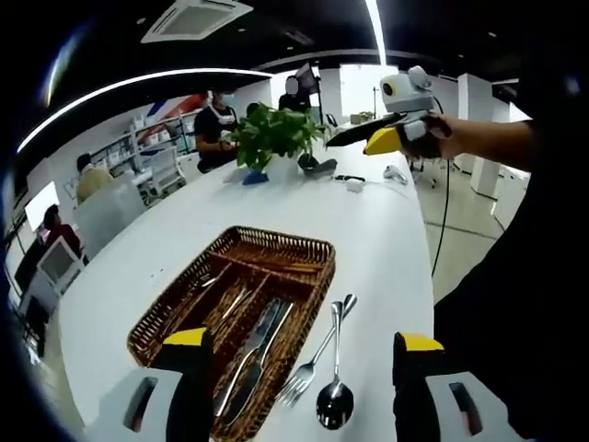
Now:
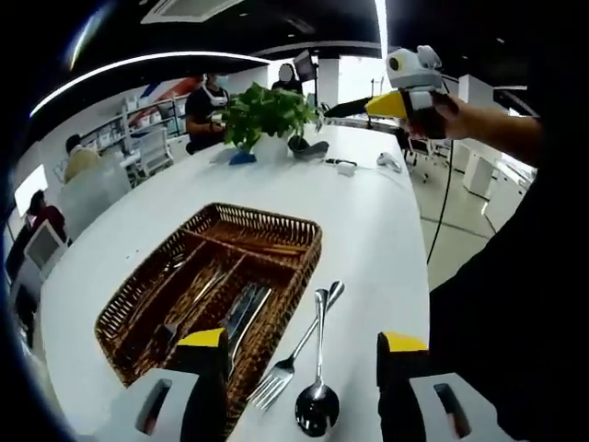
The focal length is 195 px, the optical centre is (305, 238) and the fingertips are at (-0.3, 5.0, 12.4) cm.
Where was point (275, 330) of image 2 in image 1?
[299, 338]
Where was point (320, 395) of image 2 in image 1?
[337, 393]
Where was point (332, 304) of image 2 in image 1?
[347, 314]
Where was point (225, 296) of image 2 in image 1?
[253, 311]
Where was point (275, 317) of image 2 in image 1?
[298, 327]
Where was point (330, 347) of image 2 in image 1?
[345, 352]
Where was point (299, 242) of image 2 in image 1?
[315, 260]
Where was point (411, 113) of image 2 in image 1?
[408, 142]
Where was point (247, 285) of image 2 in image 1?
[270, 301]
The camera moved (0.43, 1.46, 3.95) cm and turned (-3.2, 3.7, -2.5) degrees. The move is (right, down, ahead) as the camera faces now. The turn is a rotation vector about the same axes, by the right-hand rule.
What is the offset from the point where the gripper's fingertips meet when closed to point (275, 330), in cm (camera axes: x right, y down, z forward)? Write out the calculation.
Match in image 1: (299, 338)
Lens distortion: small
With the camera's turn undone = (299, 338) rotated by (3.2, -3.7, 2.5) degrees = (283, 324)
Disparity in x = 283 - 275 = 8 px, too small to triangulate
Estimated depth ~ 19.5 cm
Right of the camera ~ -3.3 cm
Down from the camera ~ 10.1 cm
From the fingertips = (right, down, depth) - fingertips = (-3.3, 10.1, 19.5) - (-0.3, 5.0, 12.4) = (-3.0, 5.1, 7.1) cm
Between the fingers? no
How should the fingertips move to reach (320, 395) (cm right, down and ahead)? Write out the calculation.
Match in image 1: (337, 393)
Lens distortion: too large to triangulate
Estimated depth ~ 15.5 cm
Right of the camera ~ 1.6 cm
Down from the camera ~ 16.6 cm
From the fingertips = (right, down, depth) - fingertips = (1.6, 16.6, 15.5) - (-0.3, 5.0, 12.4) = (1.9, 11.6, 3.1) cm
Between the fingers? no
